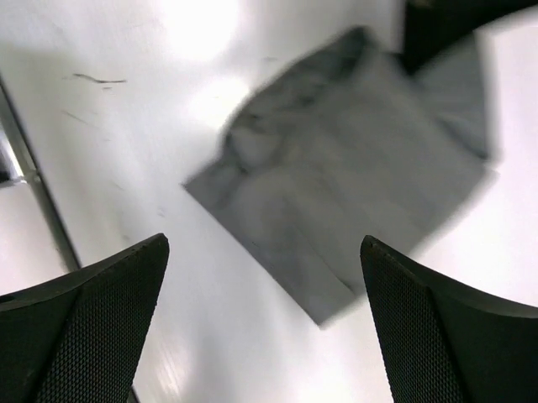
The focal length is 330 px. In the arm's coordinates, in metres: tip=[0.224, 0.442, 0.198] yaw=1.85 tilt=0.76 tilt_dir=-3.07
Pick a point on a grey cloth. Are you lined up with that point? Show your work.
Grey cloth: at (337, 155)
Going straight down, the gripper lands at: (237, 197)
Error right in the picture ≈ 0.090 m
Error up in the picture ≈ 0.039 m
Picture right, in the arm's axes = (cos(yaw), sin(yaw)) = (cos(1.85), sin(1.85)) = (-0.276, 0.961)
Picture up, in the arm's axes = (-sin(yaw), cos(yaw)) = (-0.961, -0.276)
Move = error right × picture right + error up × picture up = 0.090 × (-0.276, 0.961) + 0.039 × (-0.961, -0.276) = (-0.062, 0.076) m
Goal = tip + move = (0.224, 0.442) + (-0.062, 0.076) = (0.162, 0.518) m
Length of the move = √((-0.062)² + 0.076²) = 0.098 m
Lined up (within 0.02 m)? 0.098 ≥ 0.02, so no
